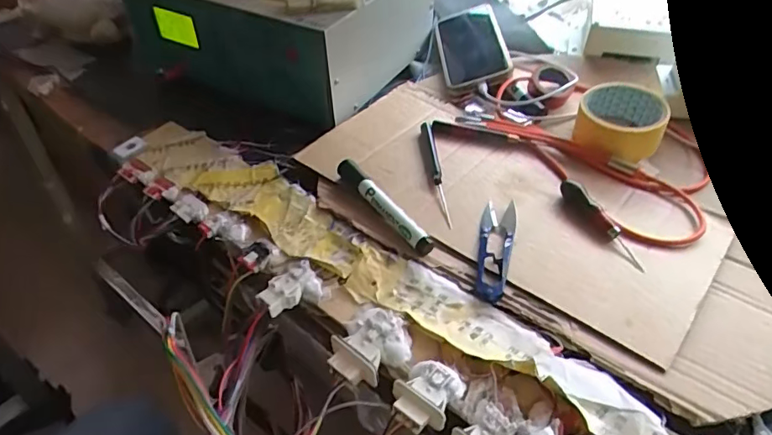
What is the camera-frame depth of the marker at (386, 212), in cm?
48.6
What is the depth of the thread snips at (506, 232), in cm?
45.6
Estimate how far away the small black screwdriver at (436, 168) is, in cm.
53.1
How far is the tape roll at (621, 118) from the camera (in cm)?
57.9
